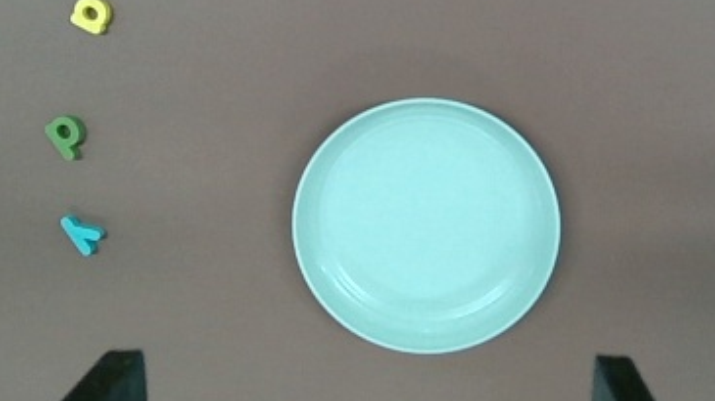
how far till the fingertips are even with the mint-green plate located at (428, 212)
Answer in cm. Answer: Roughly 41.2 cm
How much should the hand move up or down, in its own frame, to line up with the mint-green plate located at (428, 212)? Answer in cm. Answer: Down: 7.7 cm
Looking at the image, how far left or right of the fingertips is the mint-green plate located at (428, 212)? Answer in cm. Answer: Right: 1.6 cm
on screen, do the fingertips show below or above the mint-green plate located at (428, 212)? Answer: Below
